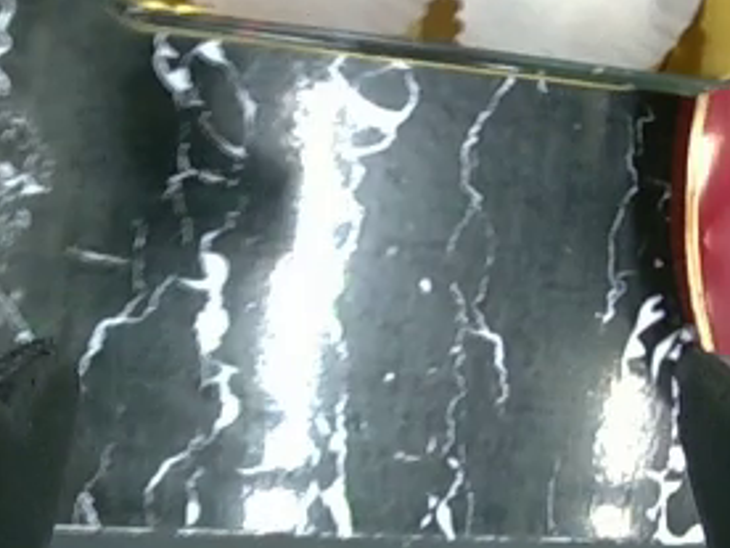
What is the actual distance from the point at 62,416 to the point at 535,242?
20.1 cm

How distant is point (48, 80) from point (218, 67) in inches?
1.79

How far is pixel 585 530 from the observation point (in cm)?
34.4

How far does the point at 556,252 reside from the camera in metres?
0.32

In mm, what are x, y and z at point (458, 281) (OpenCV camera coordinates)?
(29, 2, 317)

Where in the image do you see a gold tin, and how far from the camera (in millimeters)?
(419,51), 249 millimeters

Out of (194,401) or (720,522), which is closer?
(720,522)

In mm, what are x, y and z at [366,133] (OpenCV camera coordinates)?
(1, -41, 301)

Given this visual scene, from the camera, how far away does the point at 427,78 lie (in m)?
0.30

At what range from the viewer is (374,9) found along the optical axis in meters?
0.28

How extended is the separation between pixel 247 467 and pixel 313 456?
2.0 centimetres

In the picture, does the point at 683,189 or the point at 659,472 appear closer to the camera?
the point at 683,189

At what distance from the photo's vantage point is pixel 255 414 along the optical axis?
31.0 centimetres

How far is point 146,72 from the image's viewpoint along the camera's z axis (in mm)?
283

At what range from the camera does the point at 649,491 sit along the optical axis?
347 millimetres

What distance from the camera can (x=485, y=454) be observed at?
0.33 meters

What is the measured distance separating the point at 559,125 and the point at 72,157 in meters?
0.14
